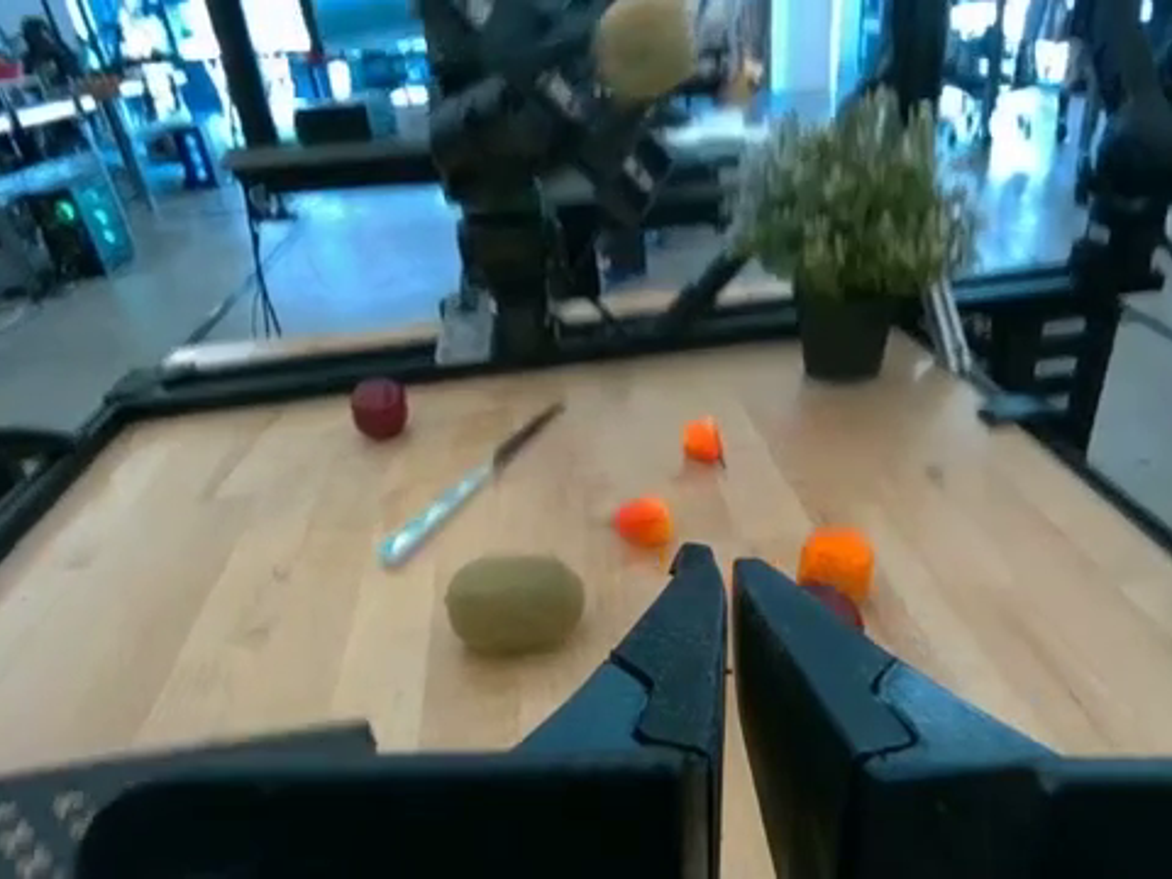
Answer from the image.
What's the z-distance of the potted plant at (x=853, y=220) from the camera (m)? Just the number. 0.552
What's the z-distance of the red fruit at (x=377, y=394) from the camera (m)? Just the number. 0.623
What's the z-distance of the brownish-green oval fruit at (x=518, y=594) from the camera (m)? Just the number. 0.397
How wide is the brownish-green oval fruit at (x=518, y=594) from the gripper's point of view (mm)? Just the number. 48
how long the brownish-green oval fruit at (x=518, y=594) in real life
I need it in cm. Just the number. 6.8
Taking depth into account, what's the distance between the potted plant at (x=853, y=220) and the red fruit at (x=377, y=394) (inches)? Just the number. 15.0
